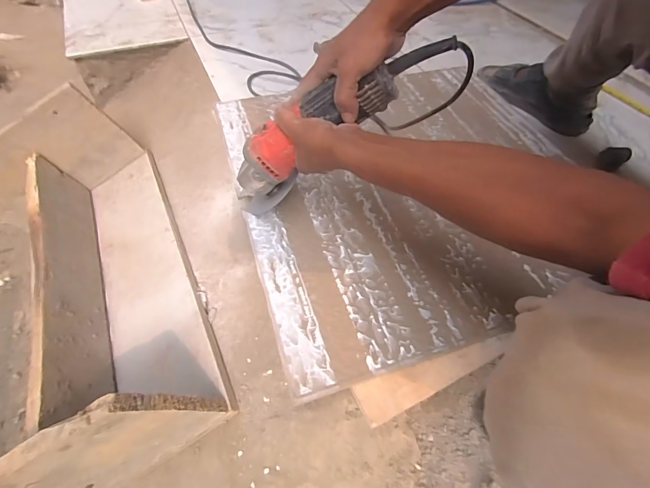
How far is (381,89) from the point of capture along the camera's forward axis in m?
0.372

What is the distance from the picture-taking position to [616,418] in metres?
0.130

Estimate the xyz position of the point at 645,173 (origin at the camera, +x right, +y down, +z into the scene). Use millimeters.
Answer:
(603, -133, 654)

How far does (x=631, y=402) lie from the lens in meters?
0.129

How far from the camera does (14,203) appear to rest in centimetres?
70.5

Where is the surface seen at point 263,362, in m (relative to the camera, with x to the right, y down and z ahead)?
(-0.085, 0.163, 0.477)

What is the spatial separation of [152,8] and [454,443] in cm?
134.4

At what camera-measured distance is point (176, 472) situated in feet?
1.485

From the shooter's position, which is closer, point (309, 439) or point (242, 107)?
point (309, 439)

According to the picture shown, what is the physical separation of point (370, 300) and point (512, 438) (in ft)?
0.929

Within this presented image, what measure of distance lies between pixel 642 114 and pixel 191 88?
3.470 feet

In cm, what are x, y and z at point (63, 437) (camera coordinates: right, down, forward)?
(-22.1, 16.4, 29.4)

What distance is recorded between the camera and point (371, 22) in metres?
0.336

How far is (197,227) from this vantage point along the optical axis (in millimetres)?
634

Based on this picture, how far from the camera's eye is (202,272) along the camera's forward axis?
58.0 cm

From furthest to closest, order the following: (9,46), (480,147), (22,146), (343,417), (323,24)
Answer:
(9,46)
(323,24)
(22,146)
(343,417)
(480,147)

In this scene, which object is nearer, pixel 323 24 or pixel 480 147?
pixel 480 147

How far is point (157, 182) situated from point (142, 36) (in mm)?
519

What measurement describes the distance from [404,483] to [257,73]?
0.856 metres

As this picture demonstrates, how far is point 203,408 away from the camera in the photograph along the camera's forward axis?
399mm

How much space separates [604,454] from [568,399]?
20 millimetres

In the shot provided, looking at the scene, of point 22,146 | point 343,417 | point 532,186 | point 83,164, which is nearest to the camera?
point 532,186

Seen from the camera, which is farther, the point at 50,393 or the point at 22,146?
the point at 22,146
